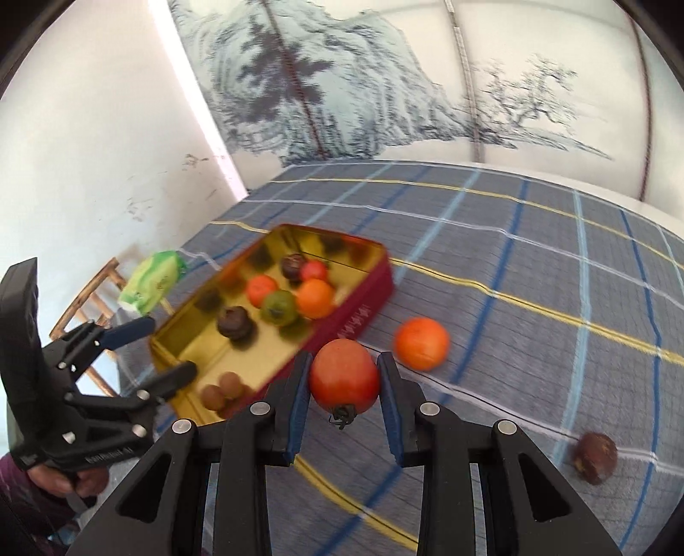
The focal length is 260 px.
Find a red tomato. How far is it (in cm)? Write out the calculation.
Position in the image: (344, 377)
Edges: (314, 400), (373, 359)
Size in pixels = sqrt((373 - 314)**2 + (400 - 359)**2) = 72 px
True size ~ 3.0 cm
Depth = focal length * true size / size in pixels = 260 * 3.0 / 72 = 10.8 cm
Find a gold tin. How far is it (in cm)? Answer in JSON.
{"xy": [188, 329], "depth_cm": 28.1}
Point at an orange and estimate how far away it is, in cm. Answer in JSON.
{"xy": [420, 343], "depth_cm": 18.0}
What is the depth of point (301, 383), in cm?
9.5
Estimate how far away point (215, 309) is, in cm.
30.6
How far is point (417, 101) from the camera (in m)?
0.539
